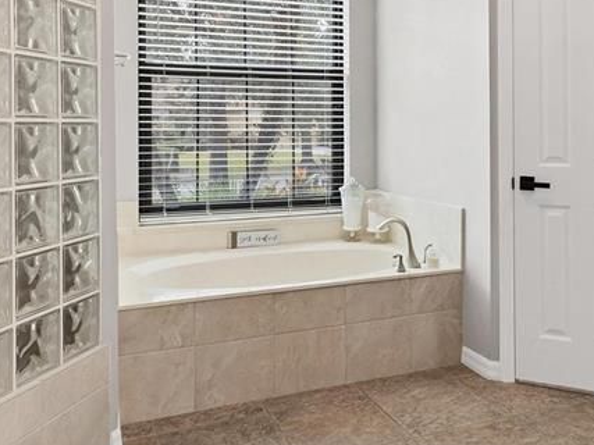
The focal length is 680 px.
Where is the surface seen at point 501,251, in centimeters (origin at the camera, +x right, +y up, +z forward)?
(94, -13, 303)

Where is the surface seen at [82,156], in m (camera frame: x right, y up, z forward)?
(-0.71, 0.23, 2.35)

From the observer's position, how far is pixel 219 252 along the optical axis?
12.7 feet

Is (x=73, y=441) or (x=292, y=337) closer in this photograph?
(x=73, y=441)

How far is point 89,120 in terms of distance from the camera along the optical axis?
7.78 ft

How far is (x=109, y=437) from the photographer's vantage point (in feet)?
8.38

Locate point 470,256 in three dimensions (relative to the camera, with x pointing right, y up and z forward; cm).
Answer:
(85, -16, 323)

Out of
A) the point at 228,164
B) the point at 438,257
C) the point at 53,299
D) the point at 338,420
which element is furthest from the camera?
the point at 228,164

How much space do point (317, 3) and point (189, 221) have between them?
1.57 m

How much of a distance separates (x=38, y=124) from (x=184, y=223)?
1.84 metres

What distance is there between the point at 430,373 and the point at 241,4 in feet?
7.83

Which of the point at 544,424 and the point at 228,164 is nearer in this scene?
the point at 544,424

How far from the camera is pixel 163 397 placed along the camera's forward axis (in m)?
2.86

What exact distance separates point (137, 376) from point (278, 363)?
1.91ft

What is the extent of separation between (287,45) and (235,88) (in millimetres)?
428

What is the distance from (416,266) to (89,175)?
1.88 metres

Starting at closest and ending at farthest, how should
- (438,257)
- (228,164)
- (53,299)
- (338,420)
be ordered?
(53,299)
(338,420)
(438,257)
(228,164)

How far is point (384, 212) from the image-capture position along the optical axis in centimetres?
413

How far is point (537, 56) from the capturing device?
111 inches

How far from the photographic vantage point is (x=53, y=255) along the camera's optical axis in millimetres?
2229

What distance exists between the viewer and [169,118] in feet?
13.0

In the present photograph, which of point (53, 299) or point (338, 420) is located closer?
point (53, 299)

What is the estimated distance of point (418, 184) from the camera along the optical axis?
3.75 metres
